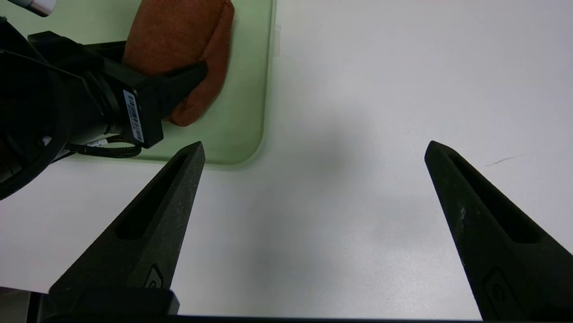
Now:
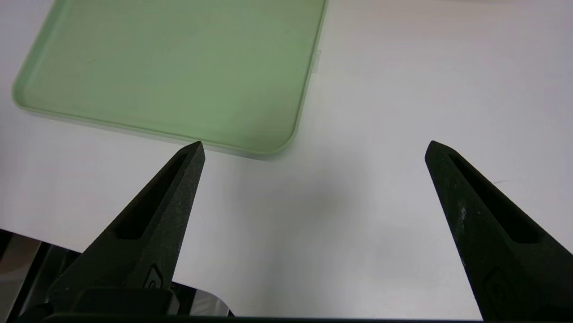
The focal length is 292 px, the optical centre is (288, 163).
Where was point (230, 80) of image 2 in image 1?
hidden
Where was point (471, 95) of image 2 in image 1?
[464, 56]
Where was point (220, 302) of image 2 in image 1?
out of view
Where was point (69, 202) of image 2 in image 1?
[37, 246]
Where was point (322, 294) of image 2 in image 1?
[321, 307]
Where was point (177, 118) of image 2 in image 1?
hidden
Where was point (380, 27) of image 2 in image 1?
out of view
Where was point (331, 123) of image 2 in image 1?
[304, 115]
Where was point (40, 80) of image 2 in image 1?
out of view
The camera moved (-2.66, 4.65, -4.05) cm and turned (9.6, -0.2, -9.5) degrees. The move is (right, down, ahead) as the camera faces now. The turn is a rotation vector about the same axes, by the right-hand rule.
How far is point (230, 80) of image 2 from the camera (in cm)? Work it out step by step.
Match in image 1: hidden, so can't triangulate
Depth by eye: about 34.0 cm
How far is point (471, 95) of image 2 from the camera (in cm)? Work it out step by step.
Match in image 1: (464, 56)
Lens distortion: small
Corrected for the turn = (464, 56) rotated by (-9.6, 0.2, 9.5) degrees = (470, 137)
Disparity in y = 137 - 95 = 42 px
Pixels from centre = 137 - 163 = -26 px
Depth = (focal length * move down - pixels from centre * move ahead) / disparity = (292 * 4.65 - (-26) * (-4.05)) / 42 = (1357.8 - 105.3) / 42 = 1252.5 / 42 = 29.8 cm
